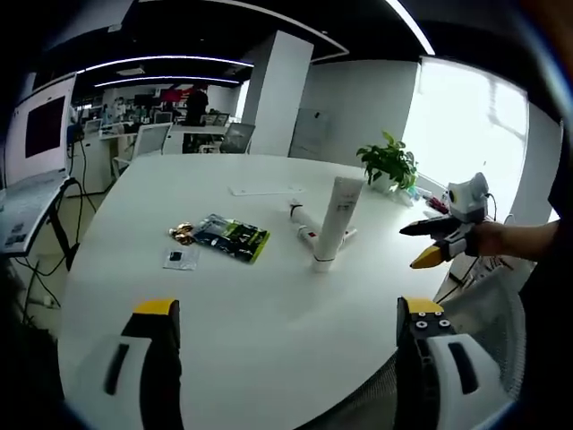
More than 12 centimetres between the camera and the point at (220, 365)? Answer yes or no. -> yes
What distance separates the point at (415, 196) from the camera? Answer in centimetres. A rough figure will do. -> Its depth is about 122 centimetres.
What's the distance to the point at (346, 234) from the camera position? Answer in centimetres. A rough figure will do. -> Somewhere near 45 centimetres.
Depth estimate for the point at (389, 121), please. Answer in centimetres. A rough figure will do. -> Roughly 224 centimetres from the viewpoint.
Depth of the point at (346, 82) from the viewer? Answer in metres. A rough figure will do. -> Approximately 2.73 metres.
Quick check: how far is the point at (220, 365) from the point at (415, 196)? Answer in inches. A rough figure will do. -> I get 60 inches.
